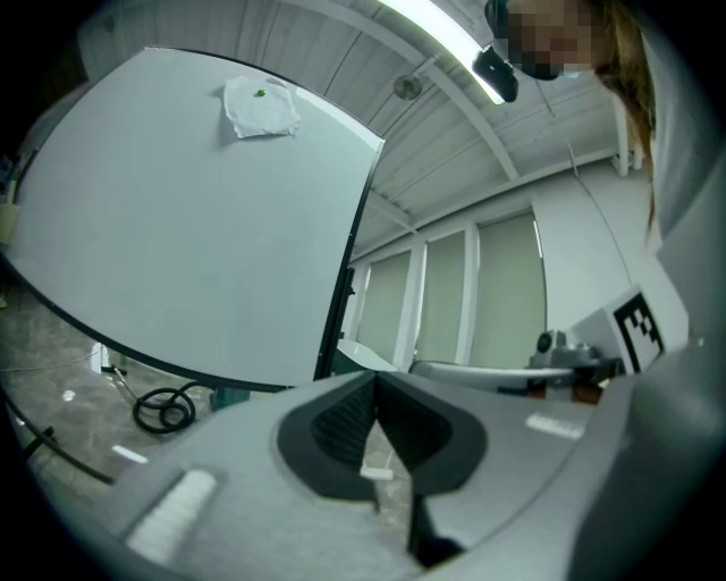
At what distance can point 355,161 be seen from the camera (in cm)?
44.3

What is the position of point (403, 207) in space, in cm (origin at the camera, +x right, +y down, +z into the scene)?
(53.0, -119.1, 240.5)

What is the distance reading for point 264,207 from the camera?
0.993ft

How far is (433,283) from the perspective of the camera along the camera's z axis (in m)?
2.238

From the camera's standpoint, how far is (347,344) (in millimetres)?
2282

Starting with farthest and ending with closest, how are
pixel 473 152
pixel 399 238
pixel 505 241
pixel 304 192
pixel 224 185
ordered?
1. pixel 399 238
2. pixel 505 241
3. pixel 473 152
4. pixel 304 192
5. pixel 224 185

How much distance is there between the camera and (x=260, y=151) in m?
0.288

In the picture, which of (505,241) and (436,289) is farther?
(436,289)

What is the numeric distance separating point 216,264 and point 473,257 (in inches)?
83.36

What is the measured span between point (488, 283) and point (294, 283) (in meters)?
1.965

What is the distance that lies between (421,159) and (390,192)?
664 mm

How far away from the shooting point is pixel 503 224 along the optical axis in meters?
1.633

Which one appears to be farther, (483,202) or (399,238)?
(399,238)

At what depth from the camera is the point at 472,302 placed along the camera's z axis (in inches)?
63.59

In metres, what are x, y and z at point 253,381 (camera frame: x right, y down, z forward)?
(-0.229, 0.192, 0.277)

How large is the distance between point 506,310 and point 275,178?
2.003 m

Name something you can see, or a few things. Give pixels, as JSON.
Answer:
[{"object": "coiled cable", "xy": [166, 407]}, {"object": "board", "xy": [192, 226]}]

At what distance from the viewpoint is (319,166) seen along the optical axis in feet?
1.228
